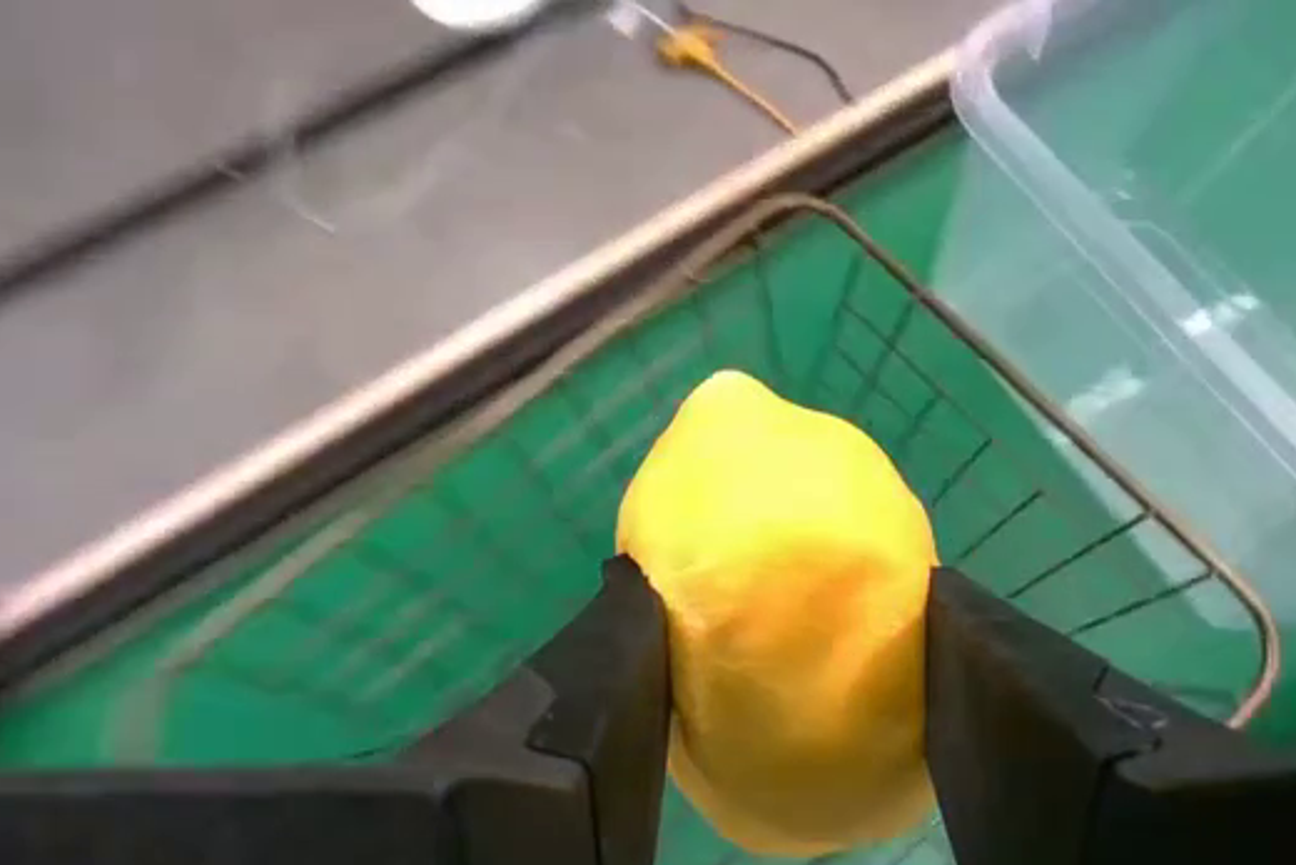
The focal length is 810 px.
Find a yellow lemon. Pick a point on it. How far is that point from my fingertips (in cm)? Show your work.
Where the fingertips would meet: pixel (794, 598), depth ≈ 11.0 cm
Yellow lemon: pixel (776, 534), depth ≈ 9.3 cm
Forward = object depth - fingertip depth = 9.3 - 11.0 = -1.7 cm
Right of the fingertips ≈ -0.4 cm
Down from the fingertips ≈ -1.0 cm
Straight-line distance = sqrt(forward^2 + right^2 + down^2) = sqrt((-1.7)^2 + (-0.4)^2 + (-1.0)^2) = 2.0 cm
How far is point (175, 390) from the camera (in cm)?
135.3
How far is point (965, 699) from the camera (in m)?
0.08
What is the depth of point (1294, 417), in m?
0.23
